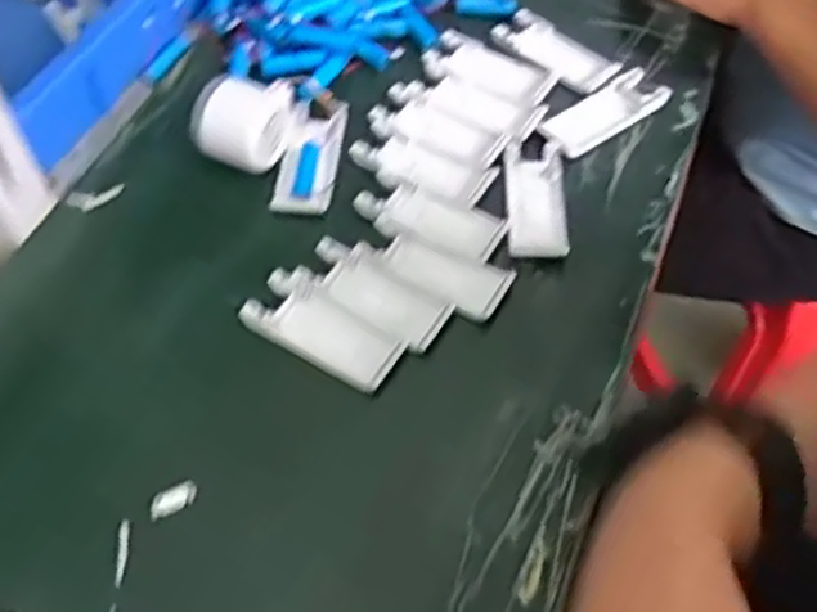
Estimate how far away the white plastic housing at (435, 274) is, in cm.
58.1
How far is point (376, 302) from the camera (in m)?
0.561
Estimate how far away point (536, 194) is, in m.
0.614
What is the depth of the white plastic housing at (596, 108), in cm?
67.0
